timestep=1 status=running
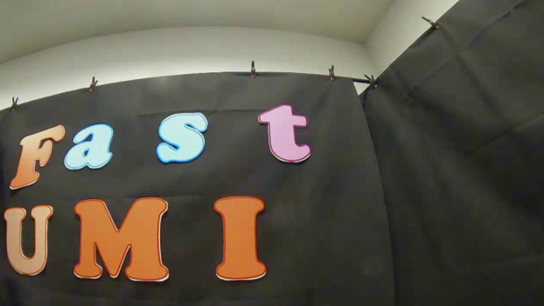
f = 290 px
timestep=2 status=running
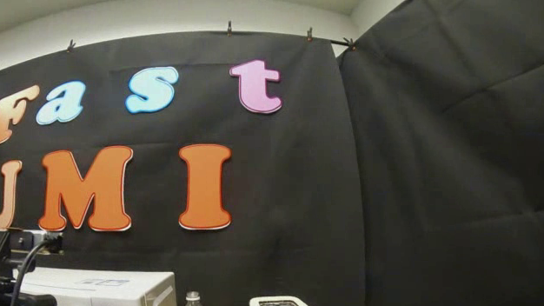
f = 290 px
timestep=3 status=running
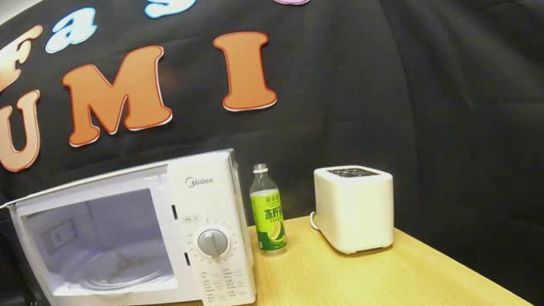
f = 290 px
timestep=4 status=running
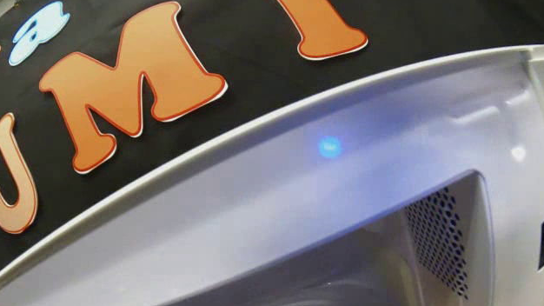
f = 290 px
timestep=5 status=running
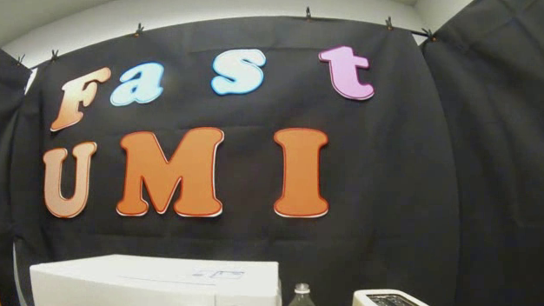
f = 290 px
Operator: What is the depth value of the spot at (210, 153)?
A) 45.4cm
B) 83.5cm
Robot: B)
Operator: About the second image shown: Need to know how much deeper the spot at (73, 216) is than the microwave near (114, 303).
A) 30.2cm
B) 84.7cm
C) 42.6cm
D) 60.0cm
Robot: C)
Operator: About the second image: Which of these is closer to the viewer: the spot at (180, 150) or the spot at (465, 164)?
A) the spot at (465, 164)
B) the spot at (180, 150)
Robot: A)
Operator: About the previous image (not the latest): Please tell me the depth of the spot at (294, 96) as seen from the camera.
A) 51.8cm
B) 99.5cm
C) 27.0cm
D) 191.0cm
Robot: A)
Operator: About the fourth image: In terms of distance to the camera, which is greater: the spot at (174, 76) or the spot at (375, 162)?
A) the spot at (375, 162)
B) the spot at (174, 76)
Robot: B)
